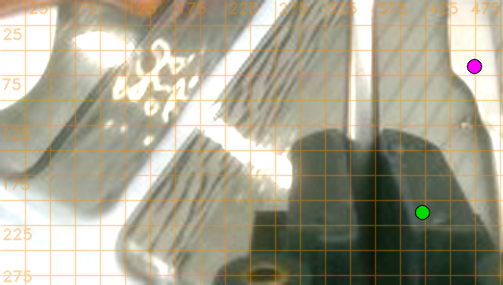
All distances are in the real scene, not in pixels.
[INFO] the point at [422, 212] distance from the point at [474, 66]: 21.5 centimetres
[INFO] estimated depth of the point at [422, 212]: 7.7 centimetres
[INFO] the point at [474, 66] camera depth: 27.1 centimetres
